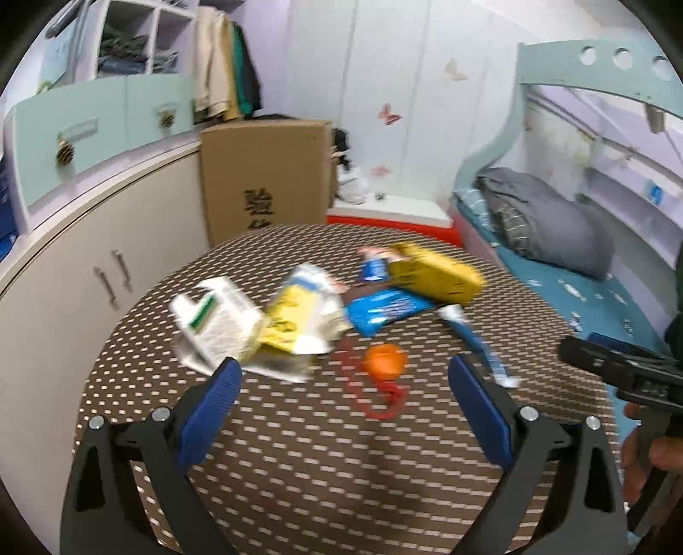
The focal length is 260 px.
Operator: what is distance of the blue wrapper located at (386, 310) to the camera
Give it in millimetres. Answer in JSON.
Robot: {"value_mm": 242}
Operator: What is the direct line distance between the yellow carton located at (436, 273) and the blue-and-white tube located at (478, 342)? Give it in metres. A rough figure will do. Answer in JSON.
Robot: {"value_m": 0.08}
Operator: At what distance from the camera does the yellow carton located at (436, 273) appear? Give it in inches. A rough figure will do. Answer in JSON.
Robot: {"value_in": 9}
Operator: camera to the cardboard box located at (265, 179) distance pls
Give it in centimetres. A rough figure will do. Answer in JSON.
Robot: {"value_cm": 80}
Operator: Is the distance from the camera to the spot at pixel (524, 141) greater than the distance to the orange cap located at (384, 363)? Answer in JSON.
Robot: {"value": true}
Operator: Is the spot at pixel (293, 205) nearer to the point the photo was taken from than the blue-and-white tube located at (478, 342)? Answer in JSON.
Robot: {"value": false}
